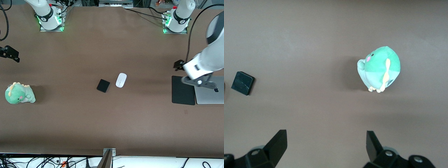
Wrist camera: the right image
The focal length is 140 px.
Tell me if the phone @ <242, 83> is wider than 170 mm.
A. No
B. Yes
A.
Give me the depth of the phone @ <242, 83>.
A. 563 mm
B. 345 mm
A.
